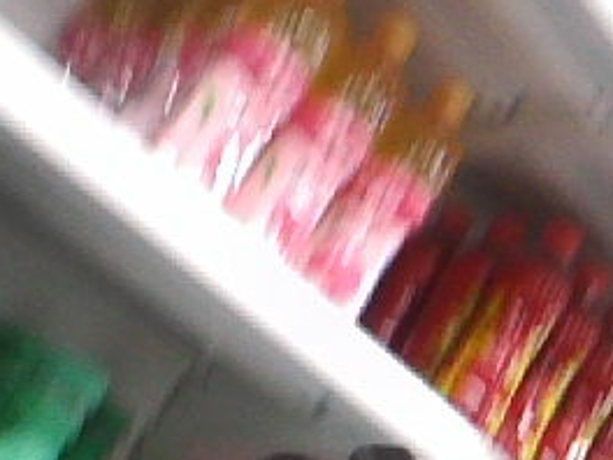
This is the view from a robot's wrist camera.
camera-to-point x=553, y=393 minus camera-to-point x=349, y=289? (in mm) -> 158 millimetres
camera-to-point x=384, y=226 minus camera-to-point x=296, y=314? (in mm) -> 167 millimetres
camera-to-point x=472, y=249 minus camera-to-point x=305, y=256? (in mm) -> 205 millimetres
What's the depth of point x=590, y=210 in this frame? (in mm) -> 919 millimetres
